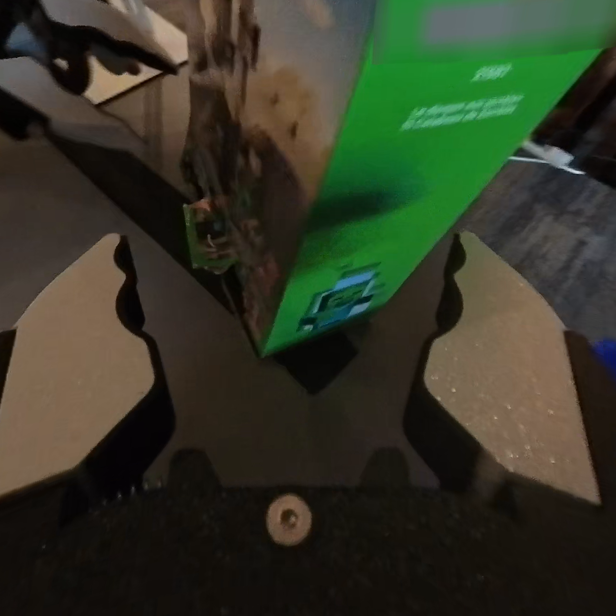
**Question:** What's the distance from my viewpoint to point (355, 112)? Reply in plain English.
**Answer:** The camera is 9.8 centimetres from point (355, 112).

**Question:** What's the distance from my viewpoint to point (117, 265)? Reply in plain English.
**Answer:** The camera is 10.1 centimetres from point (117, 265).

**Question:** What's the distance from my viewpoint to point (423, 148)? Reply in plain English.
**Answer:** The camera is 12.4 centimetres from point (423, 148).

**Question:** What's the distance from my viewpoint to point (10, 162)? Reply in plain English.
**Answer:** The camera is 32.5 centimetres from point (10, 162).

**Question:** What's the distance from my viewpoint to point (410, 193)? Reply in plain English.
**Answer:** The camera is 14.8 centimetres from point (410, 193).

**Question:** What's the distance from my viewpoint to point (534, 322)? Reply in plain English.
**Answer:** The camera is 9.0 centimetres from point (534, 322).

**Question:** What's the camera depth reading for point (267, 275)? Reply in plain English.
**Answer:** Maybe 20.3 centimetres.

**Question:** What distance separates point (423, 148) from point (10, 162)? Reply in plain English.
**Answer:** Looks like 38.4 centimetres.

